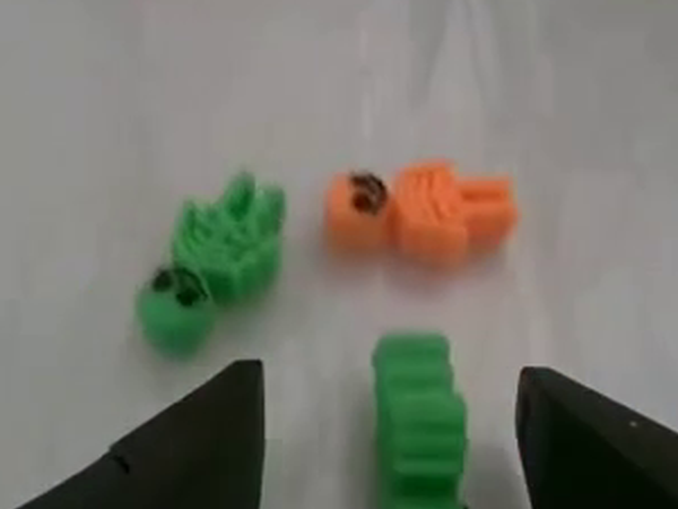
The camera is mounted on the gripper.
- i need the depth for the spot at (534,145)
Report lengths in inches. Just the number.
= 6.6
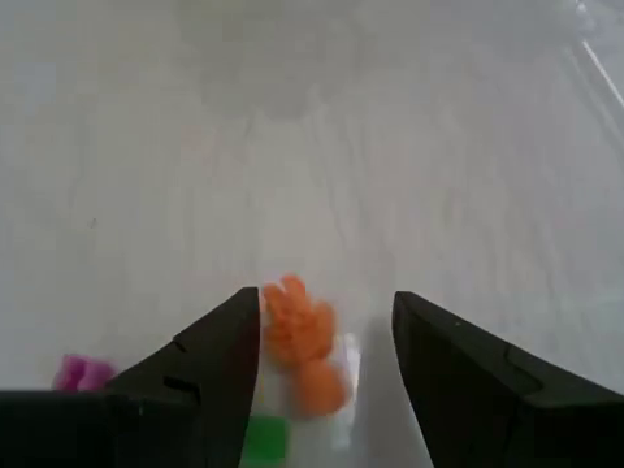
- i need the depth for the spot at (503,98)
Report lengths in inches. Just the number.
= 7.0
